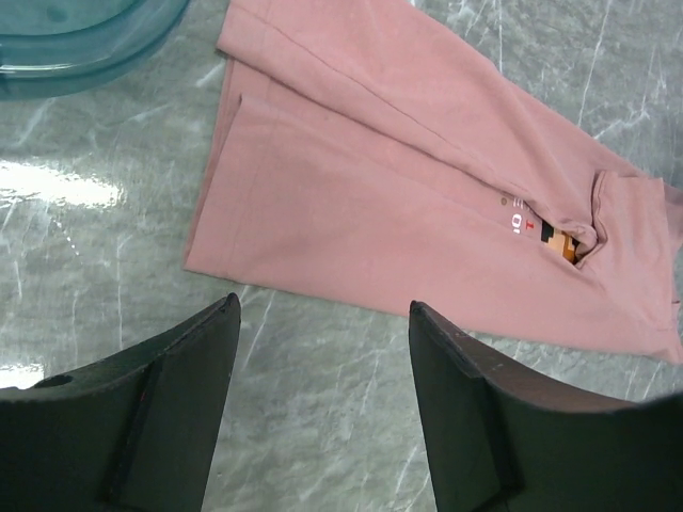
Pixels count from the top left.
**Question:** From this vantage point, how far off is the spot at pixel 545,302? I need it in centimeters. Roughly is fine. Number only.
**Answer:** 43

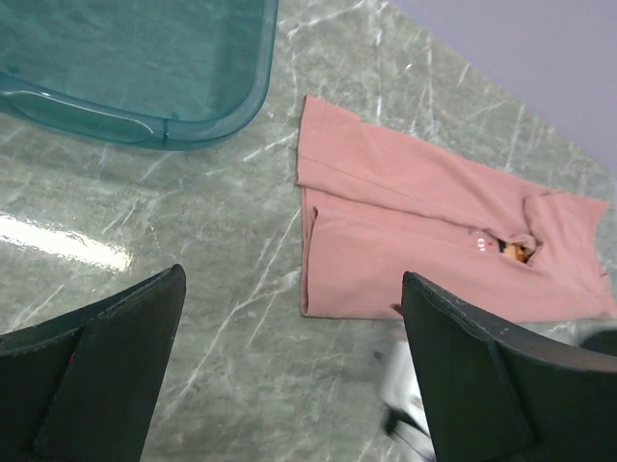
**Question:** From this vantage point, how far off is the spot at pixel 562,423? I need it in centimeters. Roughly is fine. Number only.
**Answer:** 6

